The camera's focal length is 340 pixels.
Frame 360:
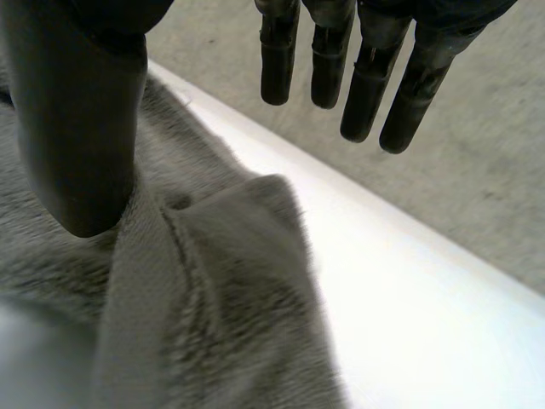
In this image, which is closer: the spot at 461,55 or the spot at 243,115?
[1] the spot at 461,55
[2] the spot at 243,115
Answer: [1] the spot at 461,55
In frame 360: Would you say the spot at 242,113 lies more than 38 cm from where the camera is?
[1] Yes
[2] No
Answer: [1] Yes
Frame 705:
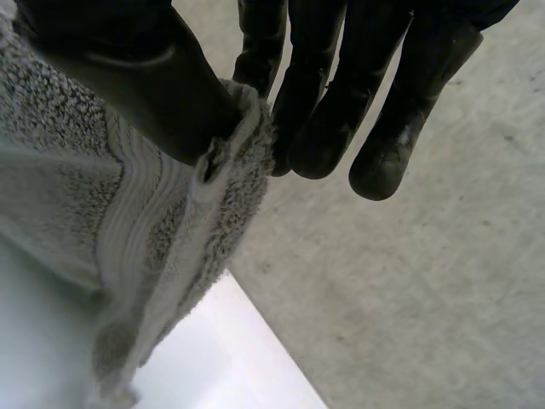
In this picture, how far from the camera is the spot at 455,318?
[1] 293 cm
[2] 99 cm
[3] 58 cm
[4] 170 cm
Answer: [3] 58 cm
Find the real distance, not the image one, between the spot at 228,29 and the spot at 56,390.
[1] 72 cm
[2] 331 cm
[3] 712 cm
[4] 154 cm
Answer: [1] 72 cm
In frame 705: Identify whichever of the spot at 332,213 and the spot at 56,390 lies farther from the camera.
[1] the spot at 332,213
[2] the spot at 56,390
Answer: [1] the spot at 332,213
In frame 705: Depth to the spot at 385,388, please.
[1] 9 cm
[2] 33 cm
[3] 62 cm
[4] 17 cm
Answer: [3] 62 cm
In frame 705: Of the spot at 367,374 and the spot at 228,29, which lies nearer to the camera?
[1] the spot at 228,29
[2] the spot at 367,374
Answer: [2] the spot at 367,374
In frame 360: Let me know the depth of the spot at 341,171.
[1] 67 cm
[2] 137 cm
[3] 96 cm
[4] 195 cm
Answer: [1] 67 cm
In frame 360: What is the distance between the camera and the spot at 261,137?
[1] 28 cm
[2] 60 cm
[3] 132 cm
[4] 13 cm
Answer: [2] 60 cm
